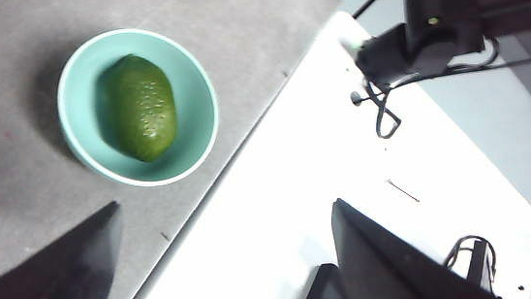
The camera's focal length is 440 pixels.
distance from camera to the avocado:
326 mm
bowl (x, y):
column 69, row 82
